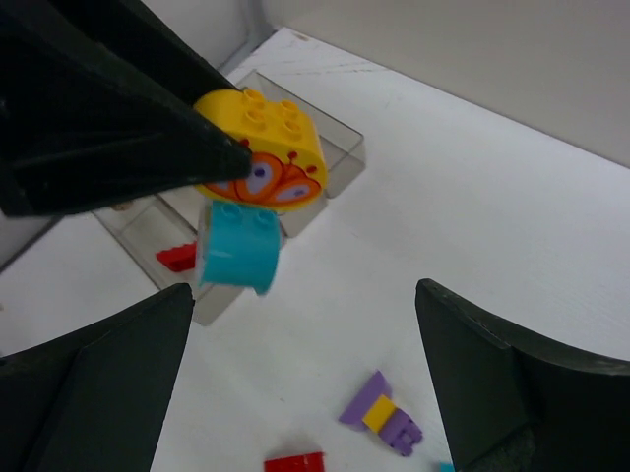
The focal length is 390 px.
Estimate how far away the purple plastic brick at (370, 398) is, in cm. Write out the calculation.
True size ~ 5.5 cm
Edge pixels: (350, 426), (385, 380)
Apparent size = sqrt((385 - 350)**2 + (426 - 380)**2) = 58 px
Depth = focal length * true size / apparent size = 390 * 5.5 / 58 = 37.0 cm
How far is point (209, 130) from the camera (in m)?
0.141
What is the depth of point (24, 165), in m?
0.123
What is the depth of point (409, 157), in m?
0.545
